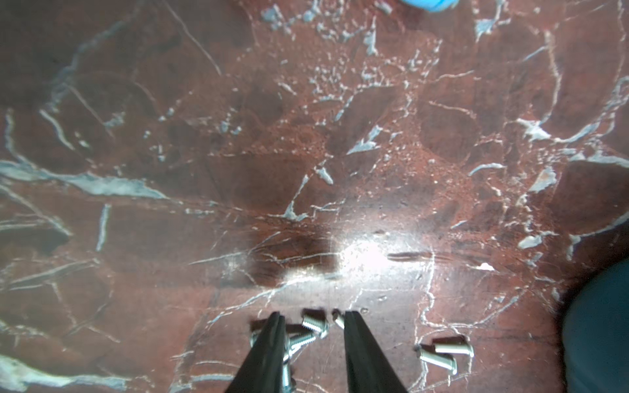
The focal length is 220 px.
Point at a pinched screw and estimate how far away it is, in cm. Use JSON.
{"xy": [313, 324], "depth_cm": 11.8}
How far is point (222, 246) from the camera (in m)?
0.101
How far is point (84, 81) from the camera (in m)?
0.078
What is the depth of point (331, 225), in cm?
10.4
